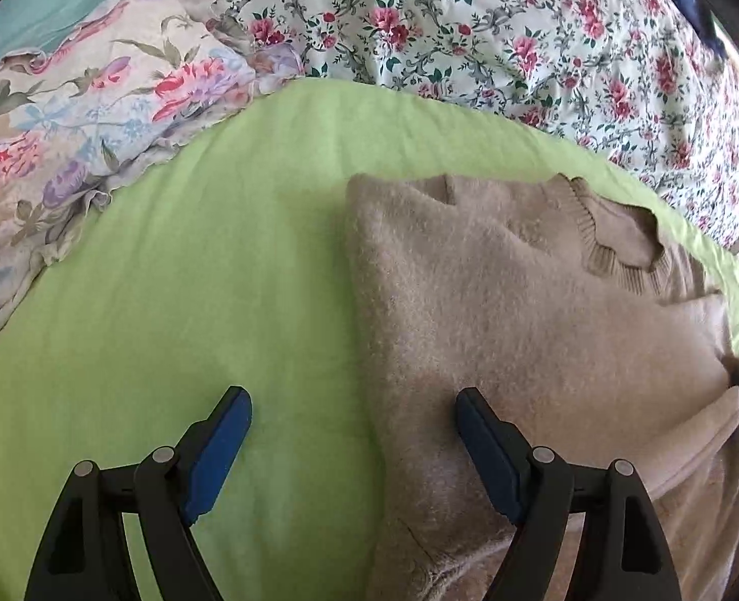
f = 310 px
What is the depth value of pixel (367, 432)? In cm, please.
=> 11.6 centimeters from the camera.
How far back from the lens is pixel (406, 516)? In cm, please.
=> Approximately 8.9 centimeters.
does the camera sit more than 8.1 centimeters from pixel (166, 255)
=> Yes.
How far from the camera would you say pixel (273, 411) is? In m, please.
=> Somewhere near 0.115 meters.
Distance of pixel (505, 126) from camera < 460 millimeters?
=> Yes.
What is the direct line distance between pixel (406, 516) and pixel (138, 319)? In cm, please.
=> Just about 15.0 centimeters.
